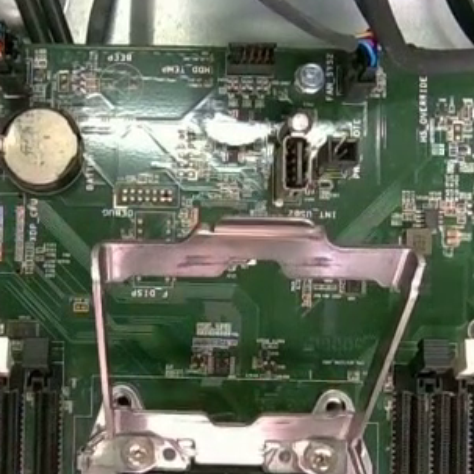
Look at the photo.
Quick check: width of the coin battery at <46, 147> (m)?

0.023 m

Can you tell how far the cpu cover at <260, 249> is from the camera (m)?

0.163 m

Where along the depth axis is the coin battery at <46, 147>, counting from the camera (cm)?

16.0 cm

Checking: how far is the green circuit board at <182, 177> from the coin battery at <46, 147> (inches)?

1.4 in

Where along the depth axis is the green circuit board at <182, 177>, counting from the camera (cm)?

16.5 cm

